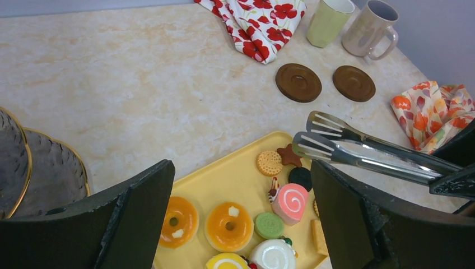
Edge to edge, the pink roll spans 5 cm.
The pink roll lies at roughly 37 cm from the camera.
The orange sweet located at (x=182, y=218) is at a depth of 33 cm.
